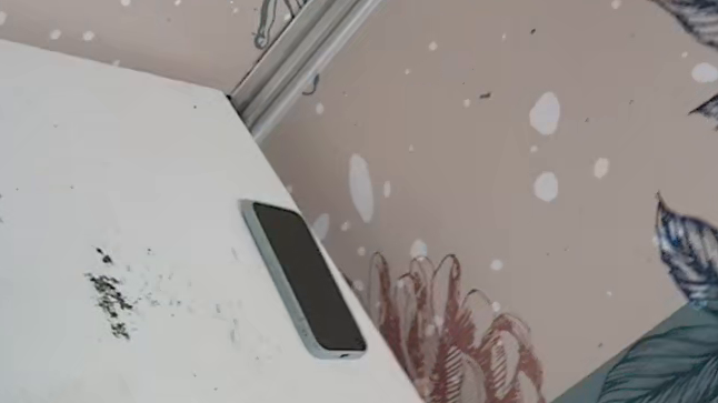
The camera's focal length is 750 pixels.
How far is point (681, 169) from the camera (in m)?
0.629
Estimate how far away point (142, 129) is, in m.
0.612
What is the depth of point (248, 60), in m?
0.779
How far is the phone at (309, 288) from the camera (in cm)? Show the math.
Real span ≈ 15.0 cm
Edges: (267, 203), (343, 356)
Span in pixels = √((343 - 267)² + (356 - 203)²) = 171 px
Depth = focal length · real span / span in pixels = 750 · 15.0 / 171 = 65.8 cm
